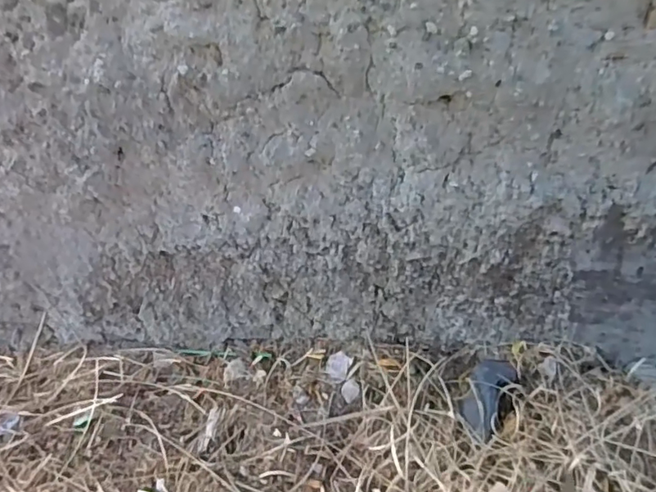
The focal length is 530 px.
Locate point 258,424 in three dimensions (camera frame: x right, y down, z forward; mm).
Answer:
(-152, 393, 1168)

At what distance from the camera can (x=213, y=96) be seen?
1019mm

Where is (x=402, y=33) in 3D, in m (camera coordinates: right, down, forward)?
(0.134, -0.382, 0.940)

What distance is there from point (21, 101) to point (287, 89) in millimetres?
513

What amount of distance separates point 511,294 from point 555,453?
349mm

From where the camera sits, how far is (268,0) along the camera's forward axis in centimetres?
92.2

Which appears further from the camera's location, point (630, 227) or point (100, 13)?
point (630, 227)

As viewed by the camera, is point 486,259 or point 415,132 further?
point 486,259

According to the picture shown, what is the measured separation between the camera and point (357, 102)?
101.4cm

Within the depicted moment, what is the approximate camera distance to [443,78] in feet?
3.16

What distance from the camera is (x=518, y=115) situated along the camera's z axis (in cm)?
100.2

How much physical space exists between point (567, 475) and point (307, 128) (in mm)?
858

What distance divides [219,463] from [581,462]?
0.74 meters

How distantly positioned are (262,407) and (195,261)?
1.198 feet

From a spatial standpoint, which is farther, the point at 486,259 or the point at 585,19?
the point at 486,259

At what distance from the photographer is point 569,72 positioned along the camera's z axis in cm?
96.2

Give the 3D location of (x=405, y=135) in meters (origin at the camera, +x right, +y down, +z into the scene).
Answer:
(0.154, -0.220, 1.038)

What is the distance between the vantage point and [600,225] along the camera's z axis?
1.12 meters

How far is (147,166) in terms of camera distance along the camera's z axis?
109.5 centimetres

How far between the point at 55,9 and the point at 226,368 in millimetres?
833

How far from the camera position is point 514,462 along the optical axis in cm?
106.0
